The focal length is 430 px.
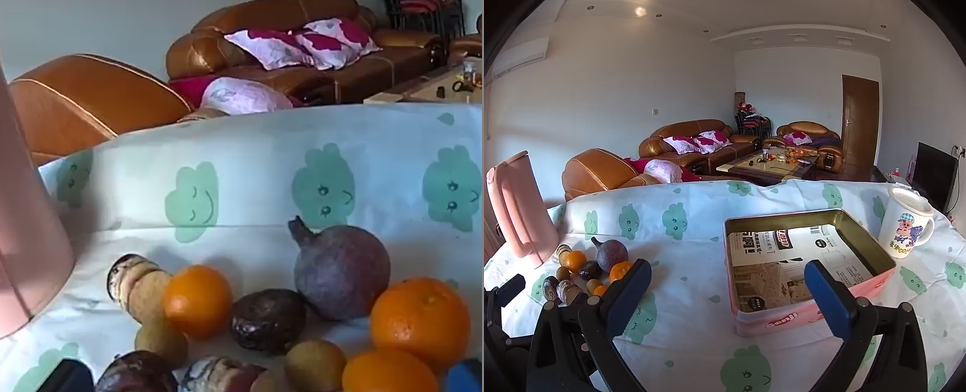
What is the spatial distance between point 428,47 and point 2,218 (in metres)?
3.513

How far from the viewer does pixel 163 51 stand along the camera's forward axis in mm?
2550

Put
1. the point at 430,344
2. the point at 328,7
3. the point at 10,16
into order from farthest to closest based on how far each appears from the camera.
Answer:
1. the point at 328,7
2. the point at 10,16
3. the point at 430,344

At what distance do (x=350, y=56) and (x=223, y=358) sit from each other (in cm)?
268.8

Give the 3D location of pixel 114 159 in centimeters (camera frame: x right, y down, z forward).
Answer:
(-10.2, -3.0, 33.4)

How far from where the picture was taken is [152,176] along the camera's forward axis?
320 mm

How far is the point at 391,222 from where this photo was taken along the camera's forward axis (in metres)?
0.274

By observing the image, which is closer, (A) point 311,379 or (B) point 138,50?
(A) point 311,379

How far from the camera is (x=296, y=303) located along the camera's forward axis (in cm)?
19.5

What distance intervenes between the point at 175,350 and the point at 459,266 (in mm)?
168

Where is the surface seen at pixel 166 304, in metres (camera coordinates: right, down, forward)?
(-0.038, 0.054, 0.206)

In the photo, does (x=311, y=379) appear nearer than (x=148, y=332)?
Yes

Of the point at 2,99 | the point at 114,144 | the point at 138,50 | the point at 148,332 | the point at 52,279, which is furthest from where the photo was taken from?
the point at 138,50

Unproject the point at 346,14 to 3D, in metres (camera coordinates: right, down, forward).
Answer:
(0.836, -1.514, 3.198)

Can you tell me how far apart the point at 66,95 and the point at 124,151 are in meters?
0.889

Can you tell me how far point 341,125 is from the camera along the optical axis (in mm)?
297

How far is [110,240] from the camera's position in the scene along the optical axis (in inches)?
12.31

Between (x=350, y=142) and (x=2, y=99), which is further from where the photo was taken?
(x=350, y=142)

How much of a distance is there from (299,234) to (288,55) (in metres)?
2.219

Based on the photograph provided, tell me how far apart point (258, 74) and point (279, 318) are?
2.062 m

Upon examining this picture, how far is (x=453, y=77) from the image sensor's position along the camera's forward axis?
1804 mm

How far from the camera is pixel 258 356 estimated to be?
19.3 cm

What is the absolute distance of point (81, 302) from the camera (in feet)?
0.826
